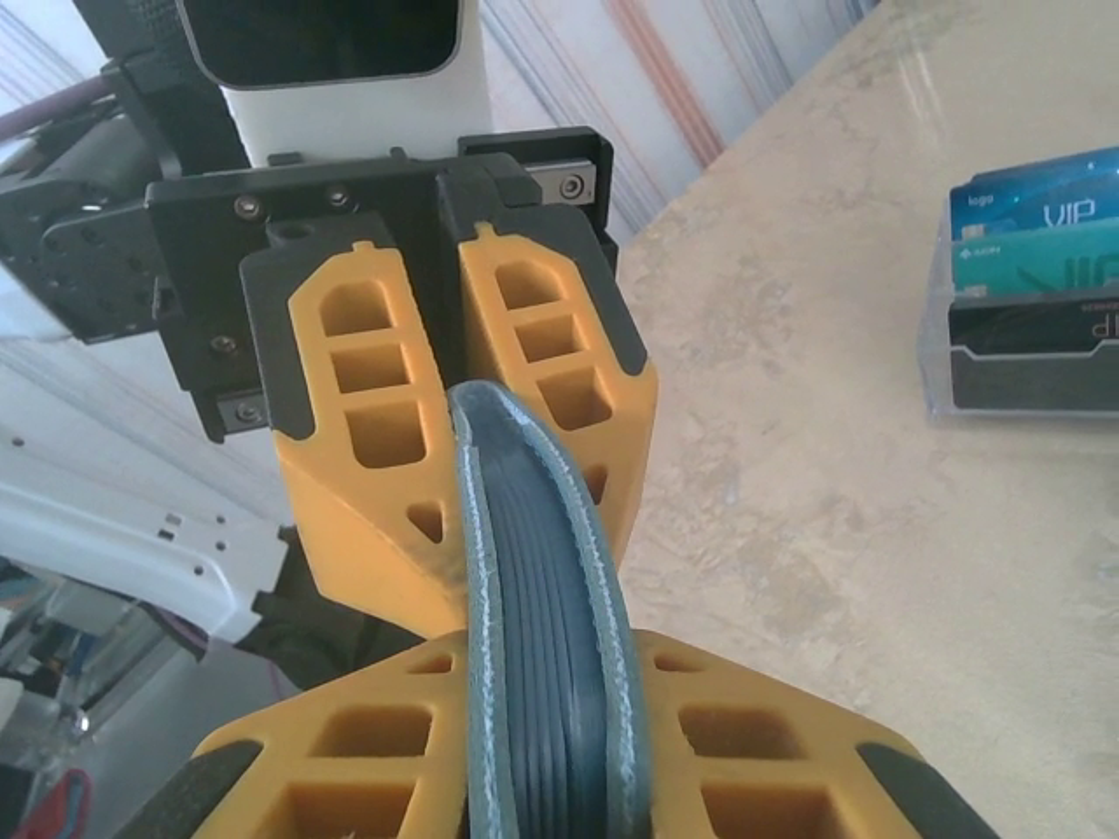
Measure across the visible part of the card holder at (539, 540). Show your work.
Real span ≈ 1.6 cm
Edges: (470, 613), (623, 606)
Span in the image = √((623 − 470)² + (613 − 606)²) = 153 px
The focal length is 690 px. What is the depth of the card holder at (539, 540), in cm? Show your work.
Depth = focal length × real span / span in the image = 690 × 1.6 / 153 = 7.2 cm
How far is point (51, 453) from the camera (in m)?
0.38
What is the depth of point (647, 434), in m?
0.11
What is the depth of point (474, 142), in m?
0.14
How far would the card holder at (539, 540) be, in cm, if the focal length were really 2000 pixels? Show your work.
Depth = focal length × real span / span in the image = 2000 × 1.6 / 153 = 20.9 cm
